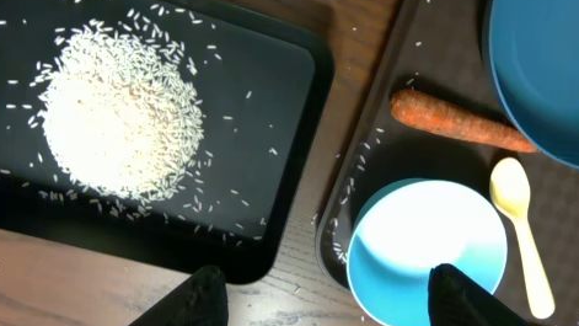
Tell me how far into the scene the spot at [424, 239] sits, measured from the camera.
0.324 meters
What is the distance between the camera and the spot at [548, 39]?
0.289 meters
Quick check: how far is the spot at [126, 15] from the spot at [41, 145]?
0.116 meters
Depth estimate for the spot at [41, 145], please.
0.310 meters
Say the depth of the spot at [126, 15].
0.288 meters
